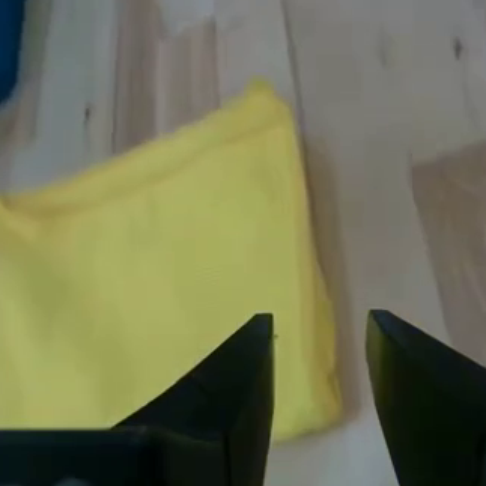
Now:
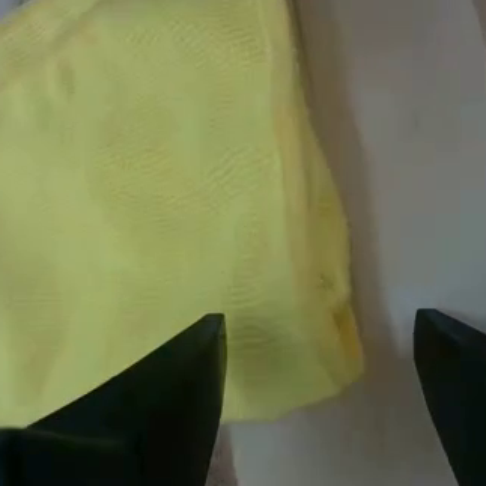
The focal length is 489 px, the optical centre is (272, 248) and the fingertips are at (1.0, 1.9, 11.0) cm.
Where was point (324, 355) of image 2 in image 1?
[319, 395]
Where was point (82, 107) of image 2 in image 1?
[161, 229]
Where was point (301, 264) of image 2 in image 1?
[308, 344]
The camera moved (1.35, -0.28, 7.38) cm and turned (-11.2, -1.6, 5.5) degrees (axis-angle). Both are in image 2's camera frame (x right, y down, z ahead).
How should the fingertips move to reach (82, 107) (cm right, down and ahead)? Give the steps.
In image 1: (161, 229)
Lens distortion: small
Corrected for the turn = (161, 229) rotated by (11.2, 1.6, -5.5) degrees = (167, 142)
Disparity in x = 167 - 82 = 85 px
Pixels from centre = 167 - 272 = -105 px
Depth = (focal length * move right - pixels from centre * move ahead) / disparity = (489 * 1.35 - (-105) * 7.38) / 85 = (660.15 - (-774.9)) / 85 = 1435.05 / 85 = 16.9 cm
Right of the camera = (x - centre x) * depth / focal length = (82 - 272) * 16.9 / 489 = -6.6 cm
Down from the camera = (y - centre y) * depth / focal length = (107 - 248) * 16.9 / 489 = -4.9 cm
From the fingertips = (right, down, depth) - fingertips = (-6.6, -4.9, 16.9) - (1.0, 1.9, 11.0) = (-7.6, -6.8, 5.9) cm
Is that point where the fingertips would close? no
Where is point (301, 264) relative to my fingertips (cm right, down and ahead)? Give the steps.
In image 1: (308, 344)
Lens distortion: small
Corrected for the turn = (308, 344) rotated by (11.2, 1.6, -5.5) degrees = (325, 243)
Disparity in x = 325 - 301 = 24 px
Pixels from centre = 325 - 272 = 53 px
Depth = (focal length * move right - pixels from centre * move ahead) / disparity = (489 * 1.35 - 53 * 7.38) / 24 = (660.15 - 391.14) / 24 = 269.01 / 24 = 11.2 cm
Right of the camera = (x - centre x) * depth / focal length = (301 - 272) * 11.2 / 489 = 0.7 cm
Down from the camera = (y - centre y) * depth / focal length = (264 - 248) * 11.2 / 489 = 0.4 cm
From the fingertips = (right, down, depth) - fingertips = (0.7, 0.4, 11.2) - (1.0, 1.9, 11.0) = (-0.3, -1.5, 0.2) cm
Is that point where the fingertips would close? maybe
